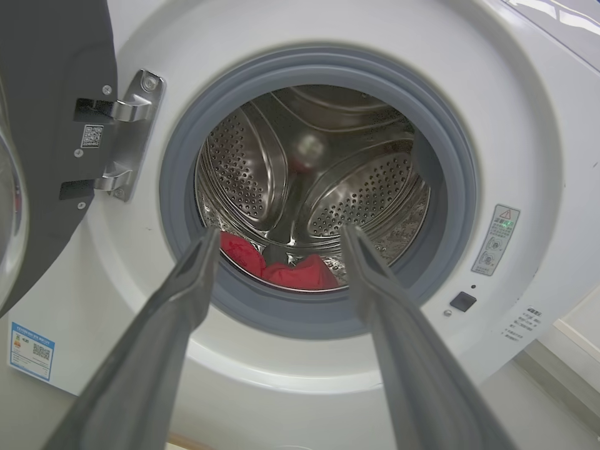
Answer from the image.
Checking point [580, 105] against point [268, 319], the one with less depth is point [580, 105].
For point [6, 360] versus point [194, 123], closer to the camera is point [194, 123].
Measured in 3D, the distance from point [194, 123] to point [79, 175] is eleven centimetres.
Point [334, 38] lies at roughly twenty-six centimetres from the camera.
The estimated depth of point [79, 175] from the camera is twenty-six centimetres.
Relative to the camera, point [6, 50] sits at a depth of seventeen centimetres.
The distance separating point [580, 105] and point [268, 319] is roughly thirty-nine centimetres.
